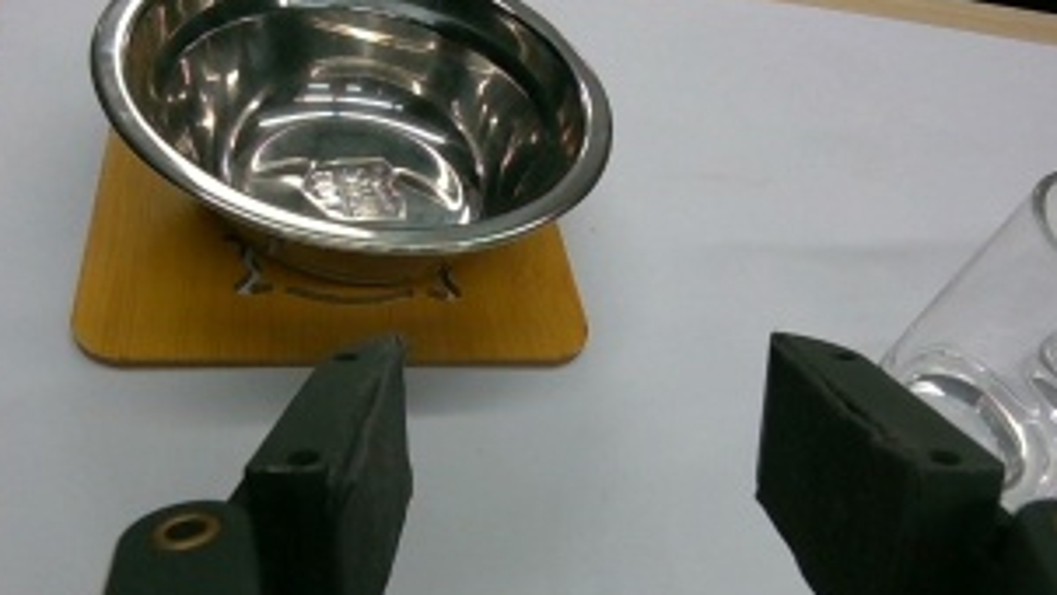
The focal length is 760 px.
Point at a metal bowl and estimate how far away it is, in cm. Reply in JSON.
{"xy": [337, 85], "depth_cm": 25.3}
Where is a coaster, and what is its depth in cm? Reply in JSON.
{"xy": [194, 299], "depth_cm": 20.4}
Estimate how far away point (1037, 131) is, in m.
0.408
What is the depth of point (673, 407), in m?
0.227
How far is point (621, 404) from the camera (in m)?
0.223
